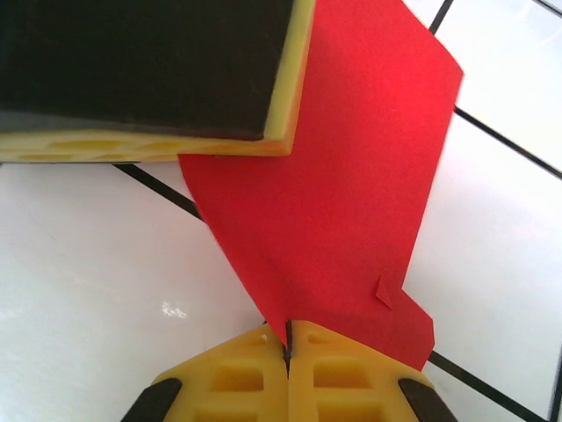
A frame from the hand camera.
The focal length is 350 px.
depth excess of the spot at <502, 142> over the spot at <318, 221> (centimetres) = 3.4
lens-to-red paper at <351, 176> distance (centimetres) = 12.5
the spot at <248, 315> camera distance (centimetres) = 10.8
